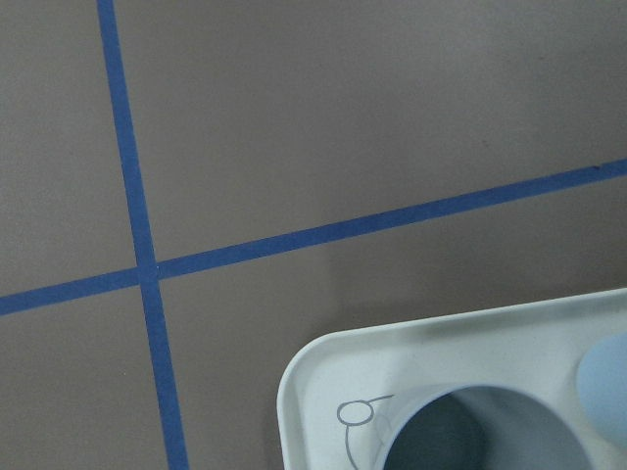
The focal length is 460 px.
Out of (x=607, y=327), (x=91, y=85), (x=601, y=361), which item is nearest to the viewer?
(x=601, y=361)

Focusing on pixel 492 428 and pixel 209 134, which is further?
pixel 209 134

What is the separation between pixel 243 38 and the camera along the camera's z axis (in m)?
0.28

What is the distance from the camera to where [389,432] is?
9.11 inches

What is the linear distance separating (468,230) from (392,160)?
59 millimetres

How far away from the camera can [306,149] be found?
0.869ft

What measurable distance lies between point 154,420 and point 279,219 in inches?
4.83

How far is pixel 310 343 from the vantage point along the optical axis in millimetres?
230

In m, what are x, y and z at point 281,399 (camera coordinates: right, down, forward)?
(-0.016, 0.079, 0.224)

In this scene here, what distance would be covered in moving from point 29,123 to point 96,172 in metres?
0.05

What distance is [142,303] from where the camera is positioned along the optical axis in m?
0.24

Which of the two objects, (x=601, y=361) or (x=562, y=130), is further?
(x=562, y=130)

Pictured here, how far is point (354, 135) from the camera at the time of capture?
0.878 feet

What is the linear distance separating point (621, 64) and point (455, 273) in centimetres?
17.5

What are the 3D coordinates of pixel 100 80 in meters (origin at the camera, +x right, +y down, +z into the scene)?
(-0.127, -0.093, 0.270)

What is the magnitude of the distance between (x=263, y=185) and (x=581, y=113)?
19.7 centimetres

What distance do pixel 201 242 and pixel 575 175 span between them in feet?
0.72

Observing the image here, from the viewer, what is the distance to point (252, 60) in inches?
10.86

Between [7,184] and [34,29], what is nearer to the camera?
[7,184]

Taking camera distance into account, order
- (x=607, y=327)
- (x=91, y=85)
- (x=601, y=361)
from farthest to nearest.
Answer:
(x=91, y=85)
(x=607, y=327)
(x=601, y=361)

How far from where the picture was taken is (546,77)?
0.28m

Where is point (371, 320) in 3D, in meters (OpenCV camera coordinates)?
(0.031, 0.045, 0.246)

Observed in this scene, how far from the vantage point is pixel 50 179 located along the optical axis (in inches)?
10.08
